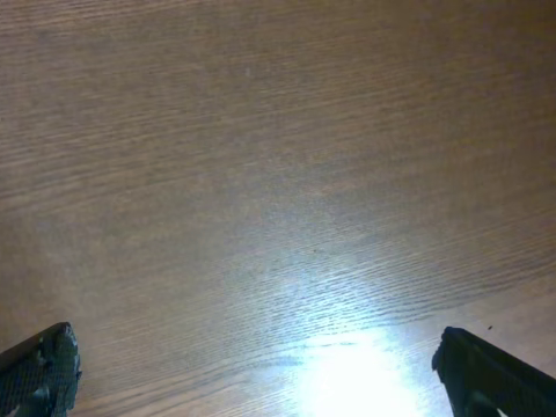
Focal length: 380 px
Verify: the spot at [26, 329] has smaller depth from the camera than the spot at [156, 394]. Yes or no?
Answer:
yes
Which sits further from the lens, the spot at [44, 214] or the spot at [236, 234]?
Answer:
spot at [236, 234]
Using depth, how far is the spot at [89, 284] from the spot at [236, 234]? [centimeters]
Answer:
10.5
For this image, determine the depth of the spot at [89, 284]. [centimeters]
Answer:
24.5
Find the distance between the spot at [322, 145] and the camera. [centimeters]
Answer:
27.7
